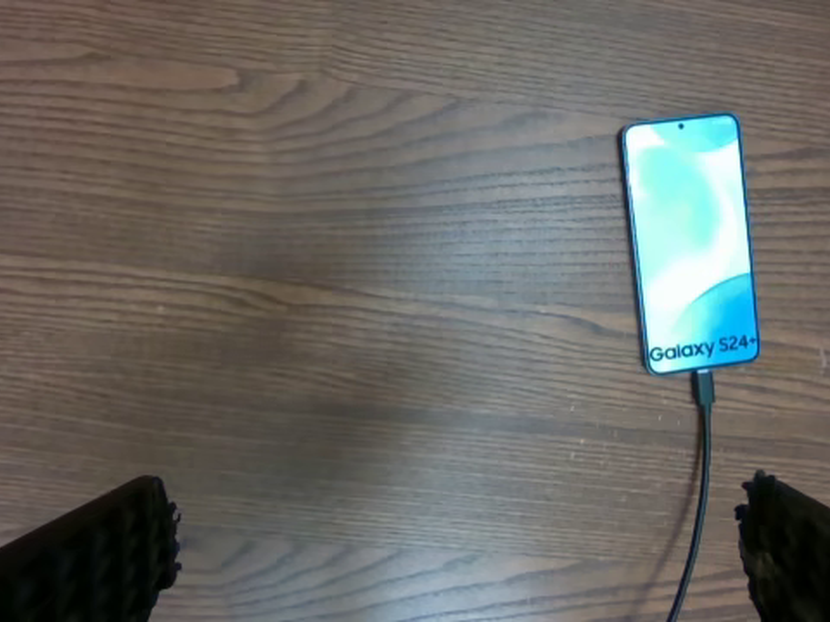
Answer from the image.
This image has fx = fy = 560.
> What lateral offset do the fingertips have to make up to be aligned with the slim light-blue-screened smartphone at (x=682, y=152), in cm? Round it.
right: 15 cm
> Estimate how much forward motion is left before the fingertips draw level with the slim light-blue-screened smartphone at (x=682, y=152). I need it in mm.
about 281 mm
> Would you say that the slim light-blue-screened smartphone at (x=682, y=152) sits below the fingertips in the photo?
no
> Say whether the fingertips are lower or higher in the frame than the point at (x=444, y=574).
higher
